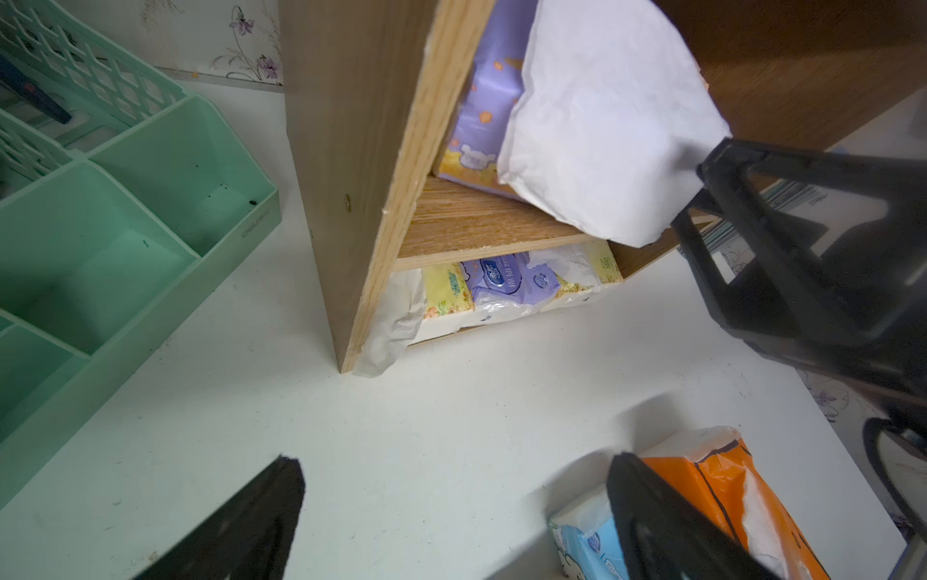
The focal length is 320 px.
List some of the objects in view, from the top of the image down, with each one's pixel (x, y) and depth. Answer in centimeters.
1. wooden shelf: [451, 222]; 16.0 cm
2. purple tissue pack: [505, 278]; 29.6 cm
3. yellow tissue pack: [447, 291]; 26.0 cm
4. orange tissue pack: [713, 469]; 29.5 cm

